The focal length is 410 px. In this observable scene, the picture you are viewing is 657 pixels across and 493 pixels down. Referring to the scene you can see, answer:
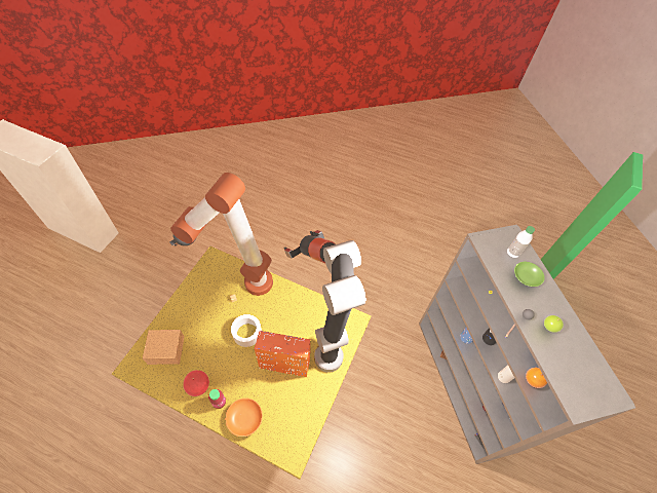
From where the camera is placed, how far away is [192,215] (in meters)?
1.292

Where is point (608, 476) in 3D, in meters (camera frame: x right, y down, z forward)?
(1.404, 1.155, 2.130)

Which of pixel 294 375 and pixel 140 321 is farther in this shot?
pixel 140 321

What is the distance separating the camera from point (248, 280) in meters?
1.590

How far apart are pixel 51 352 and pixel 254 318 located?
1600 millimetres

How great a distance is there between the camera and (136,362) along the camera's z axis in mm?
1421

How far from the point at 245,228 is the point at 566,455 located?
2.054 metres

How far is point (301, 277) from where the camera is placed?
2694mm

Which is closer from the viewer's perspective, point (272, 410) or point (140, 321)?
point (272, 410)

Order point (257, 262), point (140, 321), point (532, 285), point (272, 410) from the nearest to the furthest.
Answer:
1. point (272, 410)
2. point (257, 262)
3. point (532, 285)
4. point (140, 321)

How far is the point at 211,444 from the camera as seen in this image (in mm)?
2101

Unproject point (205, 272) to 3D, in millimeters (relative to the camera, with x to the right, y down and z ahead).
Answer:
(-493, 106, 1641)

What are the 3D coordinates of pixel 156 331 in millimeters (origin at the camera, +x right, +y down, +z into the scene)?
(-603, 297, 1427)

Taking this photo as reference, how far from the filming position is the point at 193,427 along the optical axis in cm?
214.0

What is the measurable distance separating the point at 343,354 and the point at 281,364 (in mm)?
225

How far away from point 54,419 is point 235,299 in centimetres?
140.7

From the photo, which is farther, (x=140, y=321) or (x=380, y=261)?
(x=380, y=261)

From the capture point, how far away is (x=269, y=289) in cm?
159.5

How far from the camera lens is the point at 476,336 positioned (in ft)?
6.304

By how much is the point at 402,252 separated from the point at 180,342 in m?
1.779

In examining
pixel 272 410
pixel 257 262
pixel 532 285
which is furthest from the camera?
pixel 532 285

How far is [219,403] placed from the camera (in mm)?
1303

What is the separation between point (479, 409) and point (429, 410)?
0.280 metres
